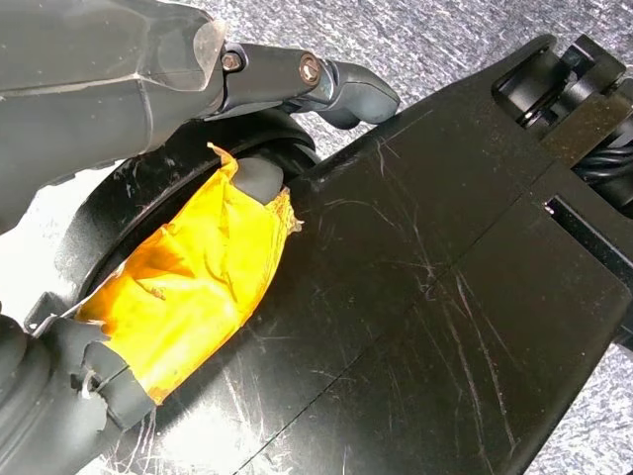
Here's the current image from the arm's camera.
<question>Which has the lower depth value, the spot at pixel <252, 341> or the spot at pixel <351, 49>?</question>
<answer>The spot at pixel <252, 341> sits closer.</answer>
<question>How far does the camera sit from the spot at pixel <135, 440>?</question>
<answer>That's 9.3 centimetres.</answer>
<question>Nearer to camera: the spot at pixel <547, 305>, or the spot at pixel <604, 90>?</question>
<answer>The spot at pixel <547, 305> is the nearer one.</answer>
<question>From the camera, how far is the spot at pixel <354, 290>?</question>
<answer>Somewhere near 10.3 centimetres.</answer>
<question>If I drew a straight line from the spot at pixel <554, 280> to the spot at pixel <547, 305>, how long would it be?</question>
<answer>I'd say 0.8 centimetres.</answer>
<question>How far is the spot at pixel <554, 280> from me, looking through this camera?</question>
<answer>Estimated at 11.4 centimetres.</answer>
